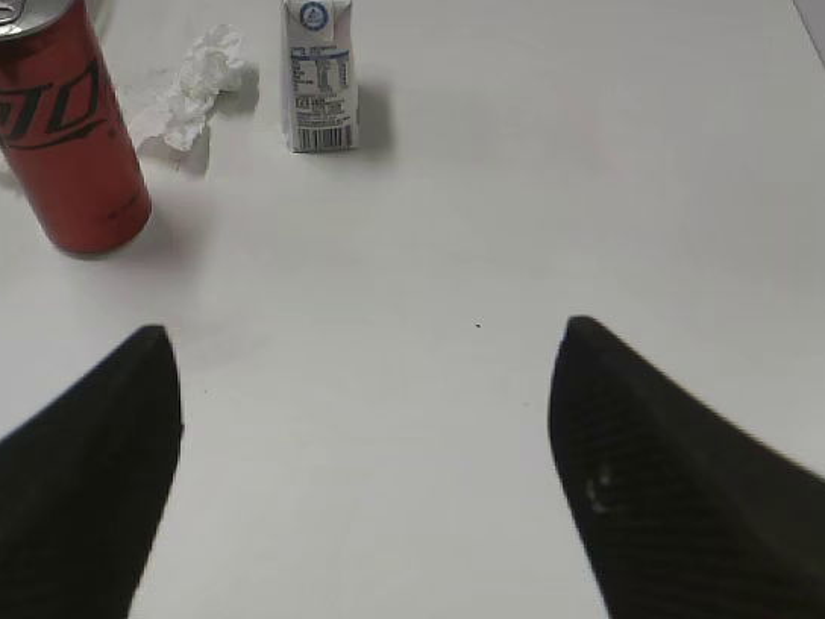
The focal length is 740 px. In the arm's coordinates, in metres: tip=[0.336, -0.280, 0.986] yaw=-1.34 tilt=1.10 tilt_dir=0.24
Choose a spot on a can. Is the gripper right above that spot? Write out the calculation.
Can: pixel (12, 15)
Going straight down, the gripper lands: below the image
Gap right in the image: about -0.133 m
Gap up in the image: about 0.185 m
Image right, in the arm's axes = (cos(yaw), sin(yaw)) = (cos(-1.34), sin(-1.34)) = (0.229, -0.973)
Image up, in the arm's axes = (-sin(yaw), cos(yaw)) = (0.973, 0.229)
Move = gap right * image right + gap up * image up = -0.133 * (0.229, -0.973) + 0.185 * (0.973, 0.229) = (0.150, 0.172) m
Target = tip + move = (0.336, -0.280) + (0.150, 0.172) = (0.486, -0.108) m
Length of the move = sqrt(0.150^2 + 0.172^2) = 0.228 m
Lined up (within 0.02 m)? 0.228 >= 0.02, so no
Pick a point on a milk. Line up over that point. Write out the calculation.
Milk: pixel (319, 87)
Going straight down, the gripper lands: below the image
Gap right in the image: about -0.025 m
Gap up in the image: about 0.247 m
Image right, in the arm's axes = (cos(yaw), sin(yaw)) = (cos(-1.34), sin(-1.34)) = (0.229, -0.973)
Image up, in the arm's axes = (-sin(yaw), cos(yaw)) = (0.973, 0.229)
Move = gap right * image right + gap up * image up = -0.025 * (0.229, -0.973) + 0.247 * (0.973, 0.229) = (0.235, 0.081) m
Target = tip + move = (0.336, -0.280) + (0.235, 0.081) = (0.571, -0.199) m
Length of the move = sqrt(0.235^2 + 0.081^2) = 0.249 m
Lined up already (within 0.02 m)? 0.249 >= 0.02, so no
